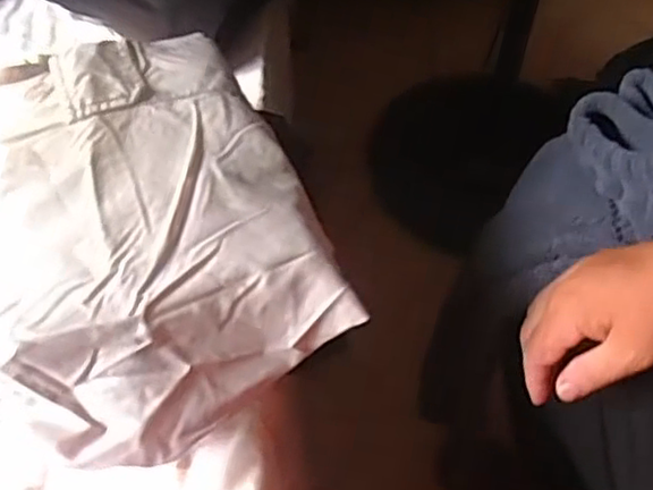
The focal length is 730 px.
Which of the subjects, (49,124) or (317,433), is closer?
(49,124)

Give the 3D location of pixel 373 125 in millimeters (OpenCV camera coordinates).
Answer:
(80, -200, 1222)

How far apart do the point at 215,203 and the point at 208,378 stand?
0.347 ft

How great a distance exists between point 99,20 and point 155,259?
0.342 meters

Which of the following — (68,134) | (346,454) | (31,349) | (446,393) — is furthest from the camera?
(346,454)

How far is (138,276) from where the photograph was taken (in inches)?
16.90

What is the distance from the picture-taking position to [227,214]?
1.486 ft

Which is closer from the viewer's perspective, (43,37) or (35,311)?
(35,311)

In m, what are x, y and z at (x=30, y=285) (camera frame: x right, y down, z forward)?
(-0.168, 0.023, 0.430)

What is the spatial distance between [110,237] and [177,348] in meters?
0.078

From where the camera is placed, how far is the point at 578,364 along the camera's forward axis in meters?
0.479

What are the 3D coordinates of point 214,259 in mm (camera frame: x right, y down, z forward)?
(-66, 8, 440)

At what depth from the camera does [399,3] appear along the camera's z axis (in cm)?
142.1

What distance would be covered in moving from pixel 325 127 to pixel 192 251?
2.578 feet

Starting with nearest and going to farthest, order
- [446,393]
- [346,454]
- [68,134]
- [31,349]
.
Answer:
[31,349]
[68,134]
[446,393]
[346,454]

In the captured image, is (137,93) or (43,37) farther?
(43,37)

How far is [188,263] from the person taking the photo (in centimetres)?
43.5

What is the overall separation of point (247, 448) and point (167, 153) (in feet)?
0.650

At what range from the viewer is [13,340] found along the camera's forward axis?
41.3 cm

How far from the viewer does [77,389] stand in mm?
421

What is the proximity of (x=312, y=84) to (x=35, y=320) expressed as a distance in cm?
85.2

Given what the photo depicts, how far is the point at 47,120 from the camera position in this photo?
0.494 meters

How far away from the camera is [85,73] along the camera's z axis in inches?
19.80
